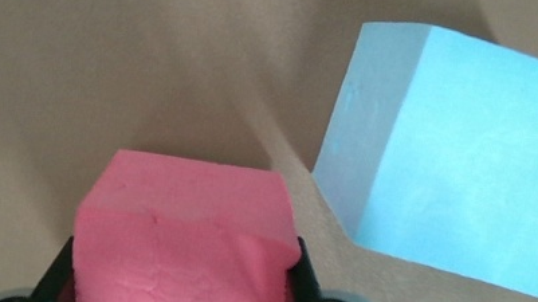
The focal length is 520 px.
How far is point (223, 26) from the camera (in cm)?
18.7
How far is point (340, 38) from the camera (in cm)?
18.8
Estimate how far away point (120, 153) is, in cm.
17.9
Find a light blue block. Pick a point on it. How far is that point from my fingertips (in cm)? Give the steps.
Where the fingertips would meet: at (184, 281), depth ≈ 16.4 cm
Light blue block: at (471, 152), depth ≈ 13.3 cm
Ahead = object depth - fingertip depth = 13.3 - 16.4 = -3.1 cm
Right of the fingertips ≈ 7.6 cm
Down from the fingertips ≈ -4.5 cm
Total distance = √(ahead² + right² + down²) = √((-3.1)² + 7.6² + (-4.5)²) = 9.4 cm
